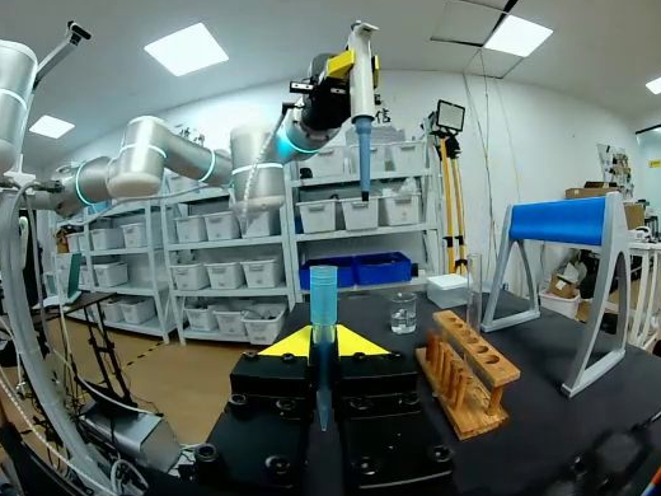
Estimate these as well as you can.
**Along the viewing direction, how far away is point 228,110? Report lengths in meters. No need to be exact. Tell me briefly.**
Looking through the camera, point 228,110 is about 2.5 meters away.

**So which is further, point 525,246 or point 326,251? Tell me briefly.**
When point 525,246 and point 326,251 are compared by camera distance, the farther is point 326,251.

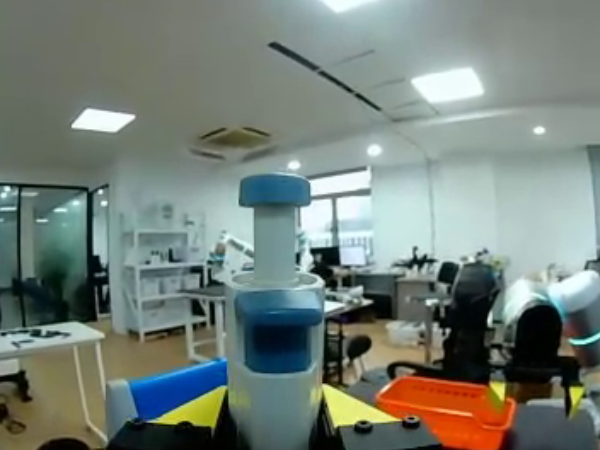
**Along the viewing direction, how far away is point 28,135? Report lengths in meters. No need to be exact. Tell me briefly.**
Looking through the camera, point 28,135 is about 3.4 meters away.

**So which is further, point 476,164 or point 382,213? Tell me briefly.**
When point 476,164 and point 382,213 are compared by camera distance, the farther is point 382,213.

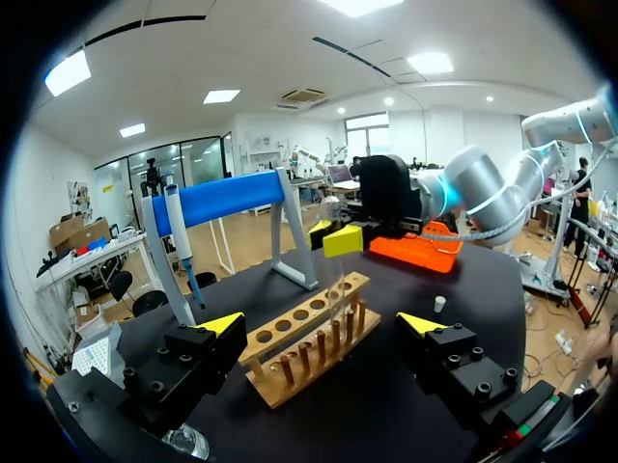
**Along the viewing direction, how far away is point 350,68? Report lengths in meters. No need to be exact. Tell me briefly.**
Looking through the camera, point 350,68 is about 2.3 meters away.

